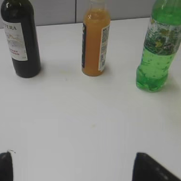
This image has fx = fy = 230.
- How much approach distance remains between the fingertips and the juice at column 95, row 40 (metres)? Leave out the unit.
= 0.361
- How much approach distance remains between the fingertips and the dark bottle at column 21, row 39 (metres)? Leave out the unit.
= 0.357
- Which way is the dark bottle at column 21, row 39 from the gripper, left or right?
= left
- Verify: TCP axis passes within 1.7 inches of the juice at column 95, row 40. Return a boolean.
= False
